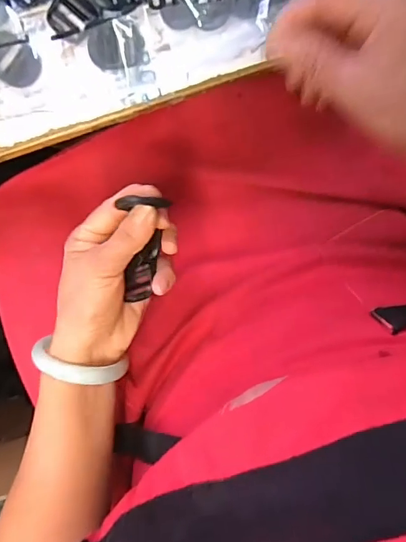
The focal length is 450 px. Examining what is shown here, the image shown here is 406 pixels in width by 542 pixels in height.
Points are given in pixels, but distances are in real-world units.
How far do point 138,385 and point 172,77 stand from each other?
9.68 inches

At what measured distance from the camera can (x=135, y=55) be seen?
1.063 ft

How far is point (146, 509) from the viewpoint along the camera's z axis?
0.258 meters

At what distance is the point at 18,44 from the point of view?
1.064 ft

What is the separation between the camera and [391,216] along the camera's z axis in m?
0.387

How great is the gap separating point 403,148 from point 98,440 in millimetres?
278

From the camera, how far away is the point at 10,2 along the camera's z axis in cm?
32.2

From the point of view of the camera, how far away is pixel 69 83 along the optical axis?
1.094 ft

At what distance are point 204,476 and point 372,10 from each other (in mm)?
263

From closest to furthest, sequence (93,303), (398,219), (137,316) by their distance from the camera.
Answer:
(93,303)
(137,316)
(398,219)

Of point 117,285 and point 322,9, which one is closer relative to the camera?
point 322,9

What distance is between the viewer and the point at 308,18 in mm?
243

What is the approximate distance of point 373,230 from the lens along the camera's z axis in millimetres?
381

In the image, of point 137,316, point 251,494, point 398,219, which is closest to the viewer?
point 251,494

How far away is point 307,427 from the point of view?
0.754ft

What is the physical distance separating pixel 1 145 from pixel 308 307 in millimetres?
266

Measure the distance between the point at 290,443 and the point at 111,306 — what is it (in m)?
0.149

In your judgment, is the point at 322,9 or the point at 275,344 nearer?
the point at 322,9

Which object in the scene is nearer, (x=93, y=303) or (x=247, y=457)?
(x=247, y=457)

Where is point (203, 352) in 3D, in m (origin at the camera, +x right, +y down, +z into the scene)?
(0.000, 0.065, 0.362)

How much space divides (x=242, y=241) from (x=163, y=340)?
0.415ft

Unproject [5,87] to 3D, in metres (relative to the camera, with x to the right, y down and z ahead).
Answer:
(-0.148, -0.138, 0.329)

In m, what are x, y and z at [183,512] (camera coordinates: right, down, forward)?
(-0.010, 0.128, 0.245)
